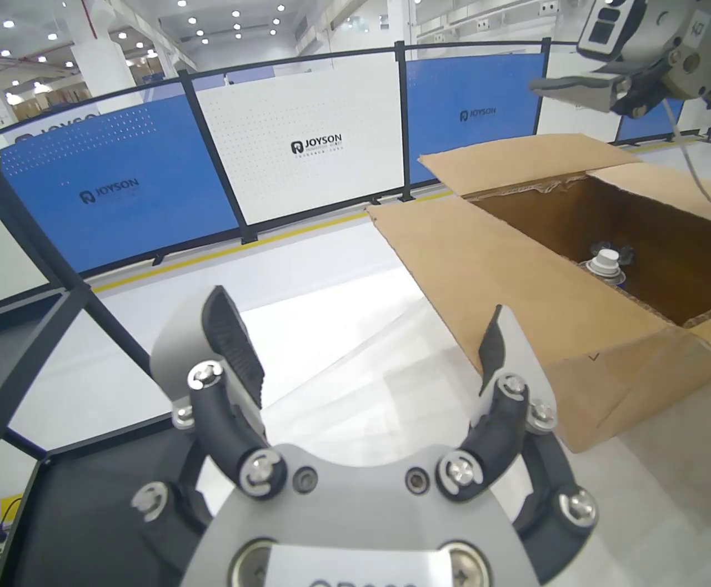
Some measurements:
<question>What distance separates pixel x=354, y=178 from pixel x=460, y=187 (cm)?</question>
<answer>About 220.3 cm apart.</answer>
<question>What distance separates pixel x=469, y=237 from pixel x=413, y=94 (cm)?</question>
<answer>About 250.2 cm apart.</answer>
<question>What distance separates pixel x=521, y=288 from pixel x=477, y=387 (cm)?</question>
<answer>About 17.7 cm apart.</answer>
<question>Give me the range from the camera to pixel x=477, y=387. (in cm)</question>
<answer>It's about 29.5 cm away.</answer>
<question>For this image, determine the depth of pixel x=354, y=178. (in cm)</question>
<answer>Pixel x=354, y=178 sits about 232.5 cm away.</answer>
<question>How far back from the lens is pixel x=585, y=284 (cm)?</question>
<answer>Approximately 15.6 cm.</answer>
